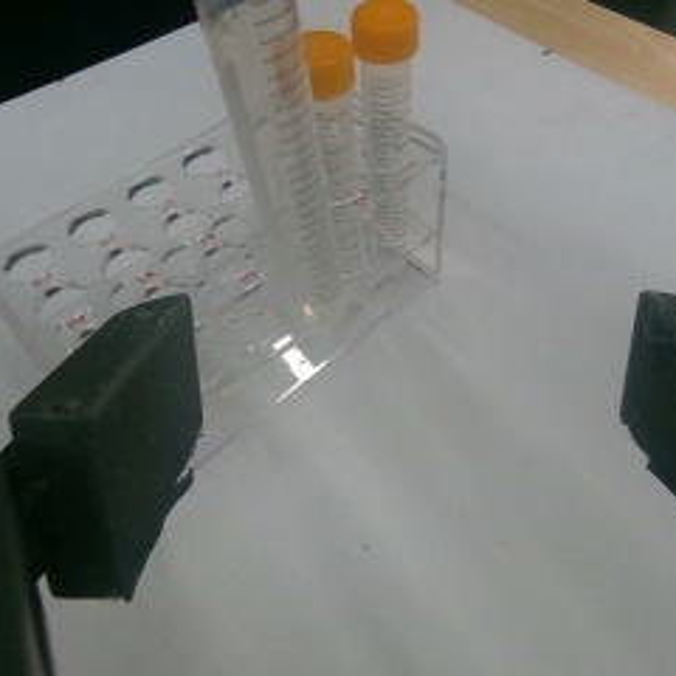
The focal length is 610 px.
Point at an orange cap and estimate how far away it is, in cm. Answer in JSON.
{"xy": [387, 49], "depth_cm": 18.3}
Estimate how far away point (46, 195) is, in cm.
33.1
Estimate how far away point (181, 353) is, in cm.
9.2
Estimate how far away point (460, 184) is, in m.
0.317
